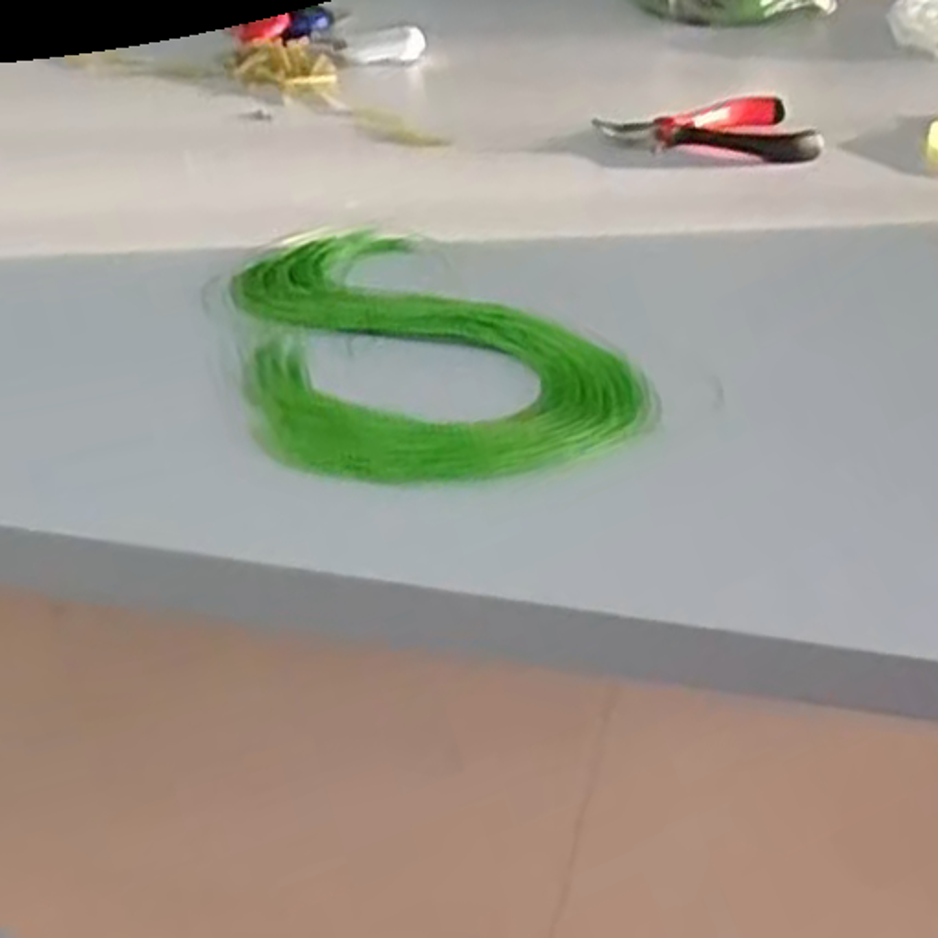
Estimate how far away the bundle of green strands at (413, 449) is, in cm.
47.2
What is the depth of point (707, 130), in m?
0.695
